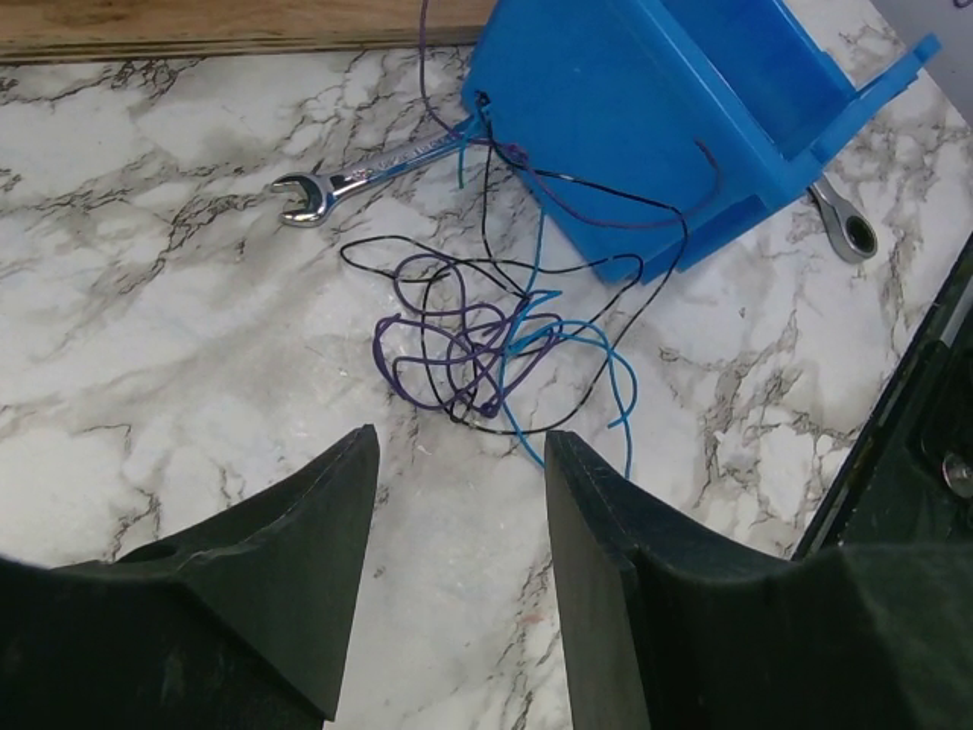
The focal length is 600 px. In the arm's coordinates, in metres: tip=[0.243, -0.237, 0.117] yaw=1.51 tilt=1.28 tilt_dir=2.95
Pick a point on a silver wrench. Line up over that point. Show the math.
Silver wrench: pixel (853, 236)
Where the gripper would land: (376, 506)
Gap right in the image ≈ 0.320 m
Gap up in the image ≈ 0.204 m
Image right, in the arm's axes = (cos(yaw), sin(yaw)) = (cos(1.51), sin(1.51)) = (0.061, 0.998)
Image up, in the arm's axes = (-sin(yaw), cos(yaw)) = (-0.998, 0.061)
Move = gap right * image right + gap up * image up = 0.320 * (0.061, 0.998) + 0.204 * (-0.998, 0.061) = (-0.184, 0.332) m
Target = tip + move = (0.243, -0.237) + (-0.184, 0.332) = (0.059, 0.095) m
Distance to move = sqrt((-0.184)^2 + 0.332^2) = 0.380 m
Lined up already (within 0.02 m)? 0.380 >= 0.02, so no
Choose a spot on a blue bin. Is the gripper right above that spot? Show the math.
Blue bin: pixel (610, 90)
Where the gripper would land: (376, 506)
Gap right in the image ≈ 0.065 m
Gap up in the image ≈ 0.156 m
Image right, in the arm's axes = (cos(yaw), sin(yaw)) = (cos(1.51), sin(1.51)) = (0.061, 0.998)
Image up, in the arm's axes = (-sin(yaw), cos(yaw)) = (-0.998, 0.061)
Move = gap right * image right + gap up * image up = 0.065 * (0.061, 0.998) + 0.156 * (-0.998, 0.061) = (-0.152, 0.074) m
Target = tip + move = (0.243, -0.237) + (-0.152, 0.074) = (0.091, -0.163) m
Distance to move = sqrt((-0.152)^2 + 0.074^2) = 0.169 m
Lined up (within 0.02 m)? 0.169 >= 0.02, so no
